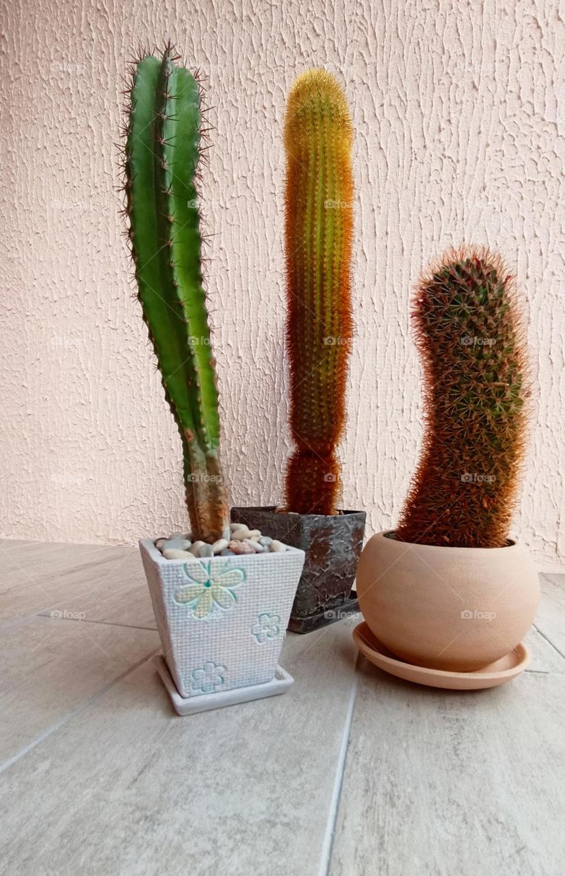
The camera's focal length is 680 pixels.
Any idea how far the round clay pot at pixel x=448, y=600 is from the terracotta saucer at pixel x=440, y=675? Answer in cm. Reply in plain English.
A straight line from the round clay pot at pixel x=448, y=600 to the terracotta saucer at pixel x=440, y=675 would be 4.9 cm long.
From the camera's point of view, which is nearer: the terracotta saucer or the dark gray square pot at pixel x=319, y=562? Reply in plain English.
The nearer to the camera, of the terracotta saucer and the dark gray square pot at pixel x=319, y=562, is the terracotta saucer.
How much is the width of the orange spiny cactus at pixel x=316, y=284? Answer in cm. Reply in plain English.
A gripper closing on the orange spiny cactus at pixel x=316, y=284 needs an opening of about 5.0 cm.
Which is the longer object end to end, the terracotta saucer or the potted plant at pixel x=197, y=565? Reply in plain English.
Judging true size, the larger of the terracotta saucer and the potted plant at pixel x=197, y=565 is the potted plant.
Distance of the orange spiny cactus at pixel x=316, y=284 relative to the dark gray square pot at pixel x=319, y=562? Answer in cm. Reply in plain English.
The actual distance between the dark gray square pot at pixel x=319, y=562 and the orange spiny cactus at pixel x=316, y=284 is close to 23.3 cm.
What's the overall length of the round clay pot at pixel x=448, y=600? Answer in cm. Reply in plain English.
The true length of the round clay pot at pixel x=448, y=600, not its pixel size, is 11.2 cm.
